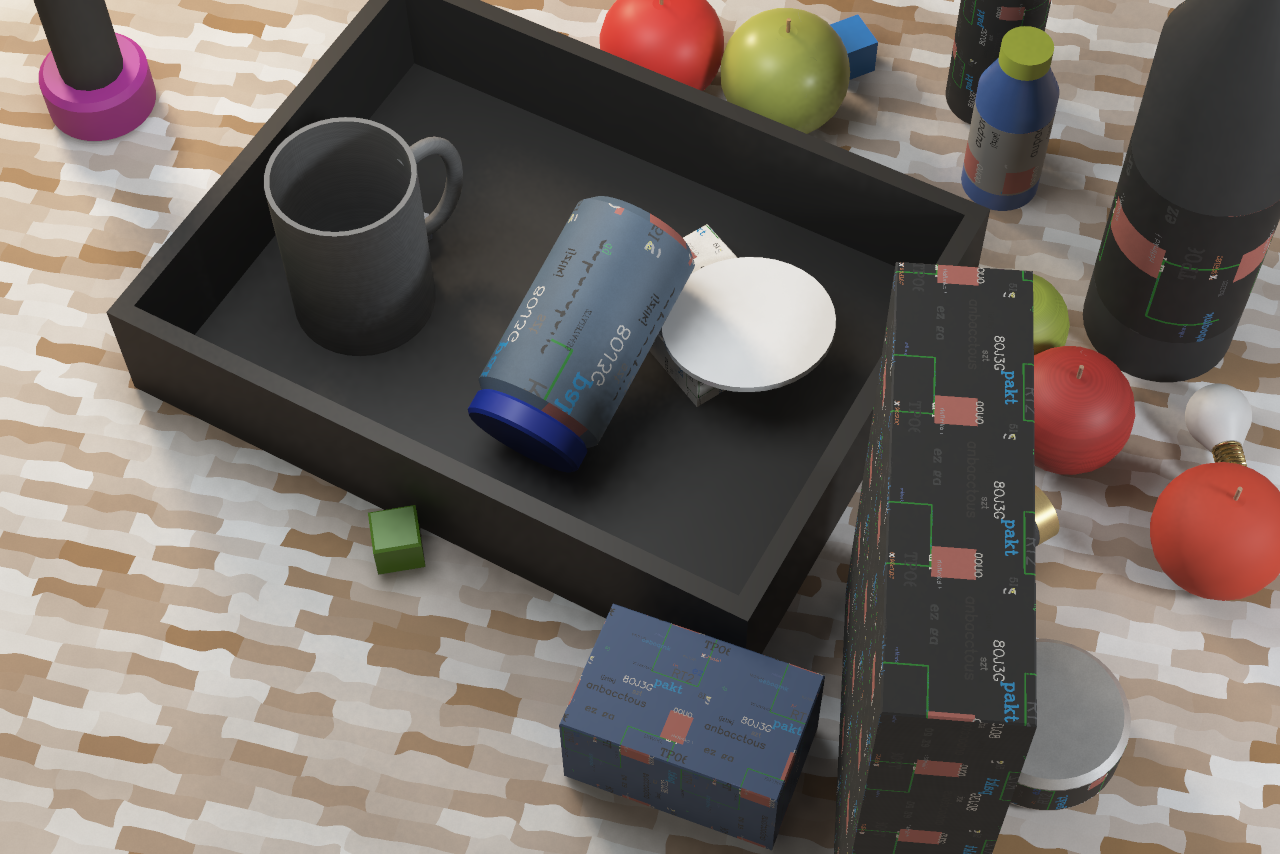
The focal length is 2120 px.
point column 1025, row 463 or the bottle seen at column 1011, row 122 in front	point column 1025, row 463
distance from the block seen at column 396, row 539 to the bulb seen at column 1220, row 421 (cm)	46.1
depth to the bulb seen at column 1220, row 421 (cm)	118.1
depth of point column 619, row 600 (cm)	112.6
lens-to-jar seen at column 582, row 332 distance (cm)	114.9
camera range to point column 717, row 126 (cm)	125.8
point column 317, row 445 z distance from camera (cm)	117.0
